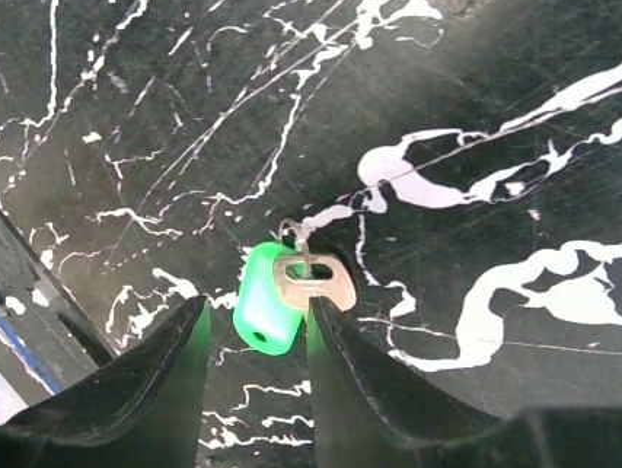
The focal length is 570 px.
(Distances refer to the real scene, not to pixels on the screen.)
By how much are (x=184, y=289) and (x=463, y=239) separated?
0.110 metres

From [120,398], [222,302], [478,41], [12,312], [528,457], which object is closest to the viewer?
[528,457]

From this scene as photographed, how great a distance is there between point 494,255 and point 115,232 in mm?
138

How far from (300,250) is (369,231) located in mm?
23

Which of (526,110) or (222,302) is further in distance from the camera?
(222,302)

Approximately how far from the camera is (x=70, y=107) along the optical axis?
18.7cm

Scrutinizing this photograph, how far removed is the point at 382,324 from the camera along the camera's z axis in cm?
16.7

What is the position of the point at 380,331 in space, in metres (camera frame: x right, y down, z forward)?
(0.020, 0.028, 0.169)

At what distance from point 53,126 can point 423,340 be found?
145 mm

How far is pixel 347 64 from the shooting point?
0.130 m

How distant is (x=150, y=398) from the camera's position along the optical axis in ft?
0.259

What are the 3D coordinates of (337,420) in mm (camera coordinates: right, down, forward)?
(4, 30, 92)

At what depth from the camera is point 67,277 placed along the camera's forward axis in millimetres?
249

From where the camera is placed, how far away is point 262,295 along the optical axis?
180mm

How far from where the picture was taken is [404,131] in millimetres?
132

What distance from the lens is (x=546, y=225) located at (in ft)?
0.418

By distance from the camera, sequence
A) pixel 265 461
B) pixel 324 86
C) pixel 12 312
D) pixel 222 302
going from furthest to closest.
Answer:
pixel 12 312
pixel 265 461
pixel 222 302
pixel 324 86

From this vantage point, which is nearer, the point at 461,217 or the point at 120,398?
the point at 120,398

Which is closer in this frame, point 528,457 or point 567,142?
point 528,457

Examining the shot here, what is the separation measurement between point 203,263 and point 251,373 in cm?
4.9

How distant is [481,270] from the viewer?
14.2 centimetres

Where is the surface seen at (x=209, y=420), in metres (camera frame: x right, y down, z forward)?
(-0.045, 0.083, 0.250)
